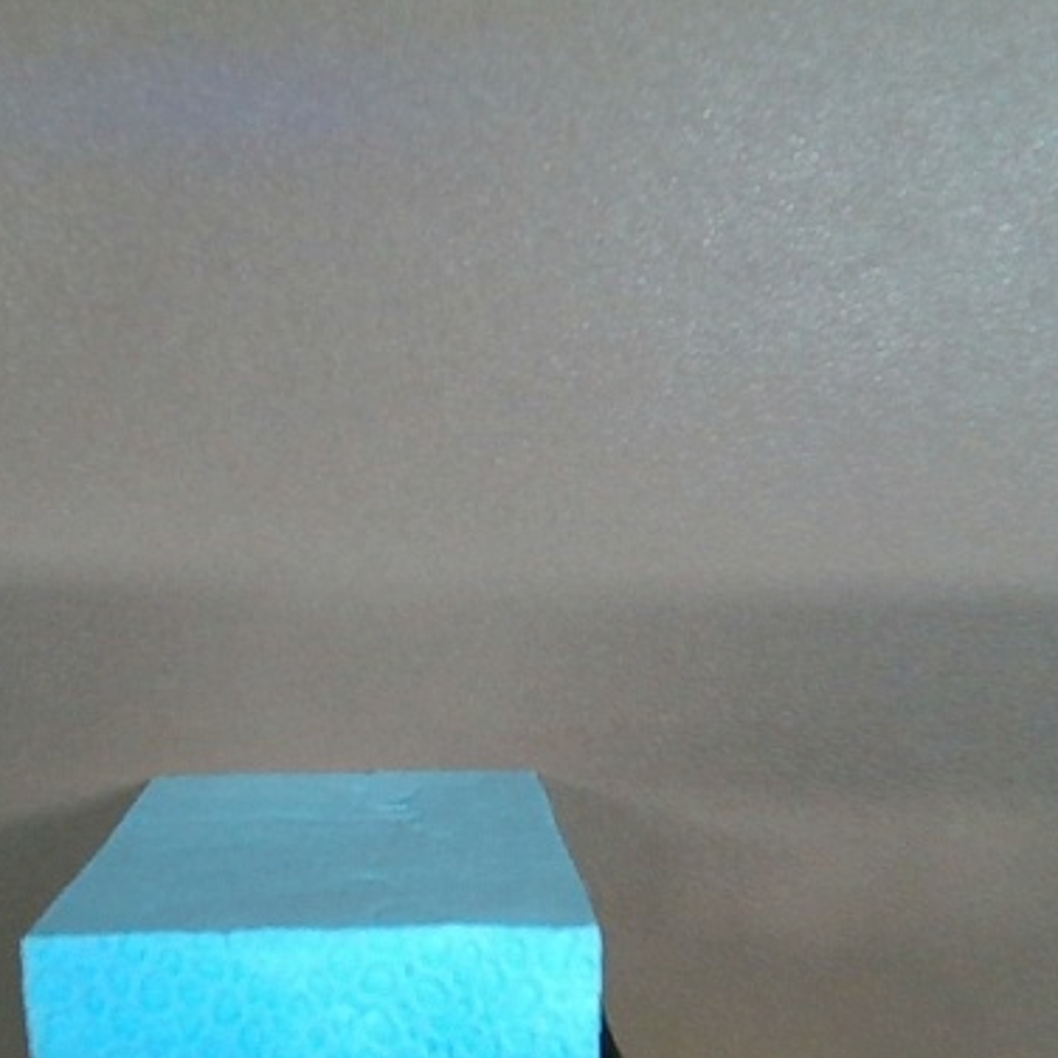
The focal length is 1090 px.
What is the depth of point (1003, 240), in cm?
15.8
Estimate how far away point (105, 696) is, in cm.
16.8
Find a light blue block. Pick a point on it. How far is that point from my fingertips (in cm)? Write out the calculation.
Where the fingertips would meet: at (345, 1000), depth ≈ 16.4 cm
Light blue block: at (313, 994), depth ≈ 10.8 cm
Forward = object depth - fingertip depth = 10.8 - 16.4 = -5.6 cm
Right of the fingertips ≈ 0.0 cm
Down from the fingertips ≈ -2.1 cm
Straight-line distance = √(forward² + right² + down²) = √((-5.6)² + 0.0² + (-2.1)²) = 6.0 cm
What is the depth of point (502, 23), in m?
0.153
